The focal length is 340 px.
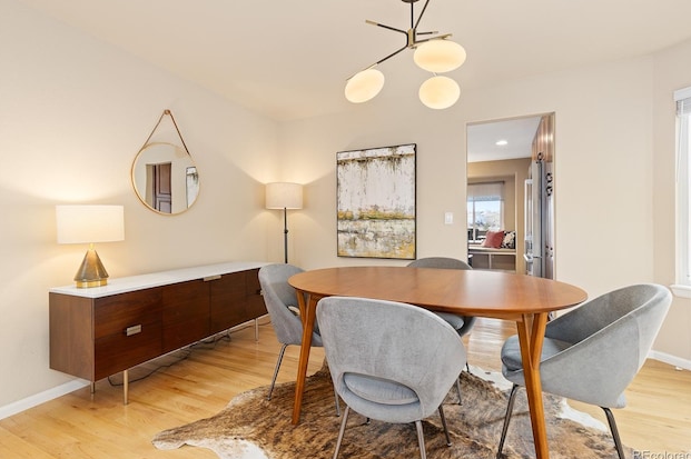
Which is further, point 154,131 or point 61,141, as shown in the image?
point 154,131

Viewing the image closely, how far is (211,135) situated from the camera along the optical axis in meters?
3.46

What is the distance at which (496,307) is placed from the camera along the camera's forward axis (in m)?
1.26

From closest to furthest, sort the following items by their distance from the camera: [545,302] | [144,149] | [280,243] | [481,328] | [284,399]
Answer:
[545,302], [284,399], [144,149], [481,328], [280,243]

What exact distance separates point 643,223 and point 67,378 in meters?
4.48

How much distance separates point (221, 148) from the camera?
358cm

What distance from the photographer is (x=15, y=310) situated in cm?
207

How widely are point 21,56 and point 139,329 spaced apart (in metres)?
1.83

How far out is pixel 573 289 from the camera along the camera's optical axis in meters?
1.58

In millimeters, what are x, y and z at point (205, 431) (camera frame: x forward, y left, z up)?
(1820, 745, -1075)

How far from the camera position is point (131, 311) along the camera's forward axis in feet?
7.13

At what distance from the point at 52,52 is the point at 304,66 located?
5.62 ft

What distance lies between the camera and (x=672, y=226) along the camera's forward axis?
2.63 metres

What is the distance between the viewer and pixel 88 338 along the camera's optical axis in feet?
6.53

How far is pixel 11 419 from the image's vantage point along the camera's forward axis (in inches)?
78.2

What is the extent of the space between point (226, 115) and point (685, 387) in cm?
441

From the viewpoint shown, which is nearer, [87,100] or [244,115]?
[87,100]

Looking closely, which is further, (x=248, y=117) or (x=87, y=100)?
(x=248, y=117)

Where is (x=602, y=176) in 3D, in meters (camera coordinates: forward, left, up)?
(2.90, -2.21, 0.46)

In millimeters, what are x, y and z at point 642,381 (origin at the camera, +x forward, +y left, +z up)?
(2337, -2049, -1050)

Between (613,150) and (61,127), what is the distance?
420cm

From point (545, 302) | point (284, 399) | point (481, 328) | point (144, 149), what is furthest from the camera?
point (481, 328)

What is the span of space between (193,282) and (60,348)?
84 cm
